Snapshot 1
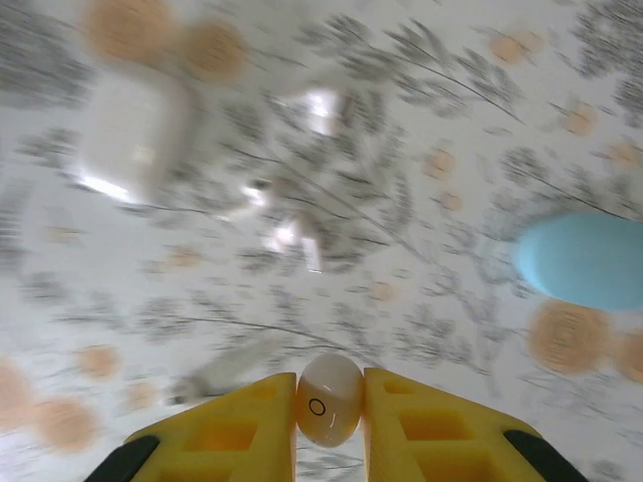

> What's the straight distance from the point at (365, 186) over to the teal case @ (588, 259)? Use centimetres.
10.1
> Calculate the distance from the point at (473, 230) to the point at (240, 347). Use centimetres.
12.8
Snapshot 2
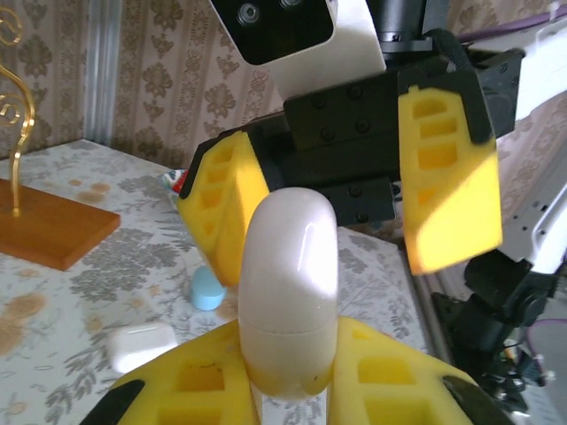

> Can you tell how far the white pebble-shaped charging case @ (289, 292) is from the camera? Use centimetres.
6.2
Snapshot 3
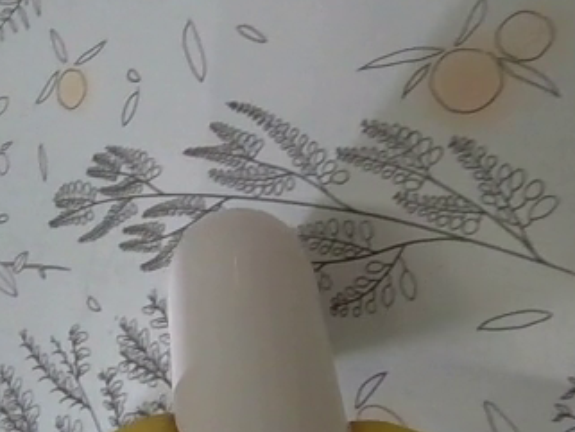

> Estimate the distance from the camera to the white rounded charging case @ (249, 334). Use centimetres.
9.1
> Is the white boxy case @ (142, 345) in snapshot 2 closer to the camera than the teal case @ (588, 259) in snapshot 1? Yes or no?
No
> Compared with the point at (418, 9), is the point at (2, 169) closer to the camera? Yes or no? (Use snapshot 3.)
No
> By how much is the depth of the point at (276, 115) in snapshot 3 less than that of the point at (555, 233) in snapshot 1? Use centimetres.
3.4
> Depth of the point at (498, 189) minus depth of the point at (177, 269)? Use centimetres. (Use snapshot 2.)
-35.4
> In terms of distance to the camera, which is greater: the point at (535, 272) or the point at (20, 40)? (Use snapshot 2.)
point at (20, 40)
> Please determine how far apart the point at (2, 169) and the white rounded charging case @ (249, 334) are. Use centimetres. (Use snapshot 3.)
10.4
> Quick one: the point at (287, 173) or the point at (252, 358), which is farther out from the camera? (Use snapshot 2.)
point at (287, 173)
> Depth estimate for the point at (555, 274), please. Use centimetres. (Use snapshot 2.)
39.5
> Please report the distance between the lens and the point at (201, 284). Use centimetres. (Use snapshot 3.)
9.8
